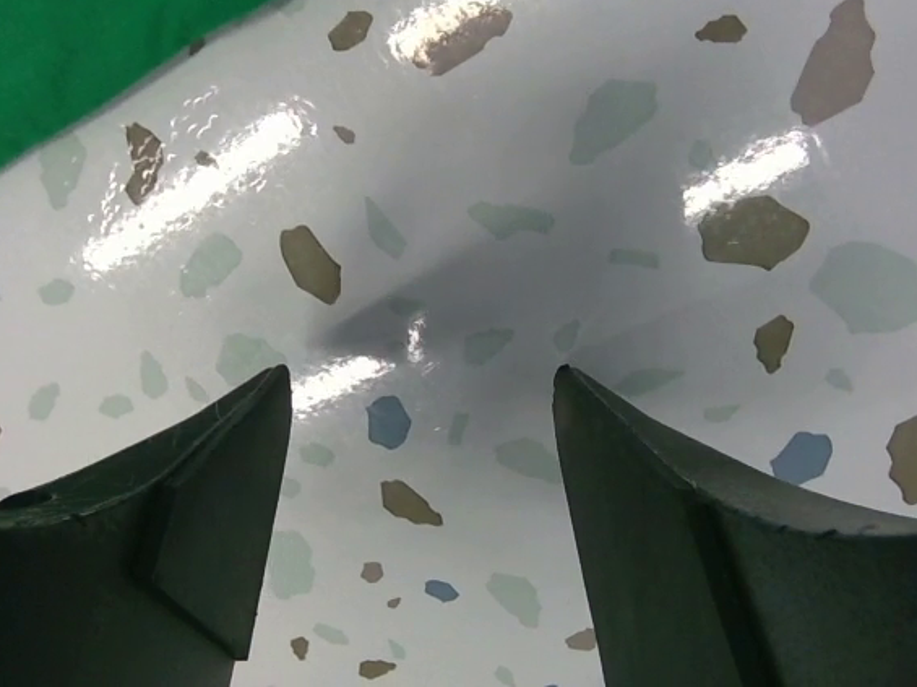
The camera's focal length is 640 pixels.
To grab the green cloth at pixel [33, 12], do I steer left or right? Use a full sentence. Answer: In the photo, the green cloth at pixel [33, 12] is found to the left of the gripper.
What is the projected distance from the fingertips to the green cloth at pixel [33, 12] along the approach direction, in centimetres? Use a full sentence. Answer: Looking down the gripper's axis, the fingertips are behind the green cloth at pixel [33, 12] by 6 cm.
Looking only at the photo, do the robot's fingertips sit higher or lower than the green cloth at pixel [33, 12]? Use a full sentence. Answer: The robot's fingertips are lower in the photo.
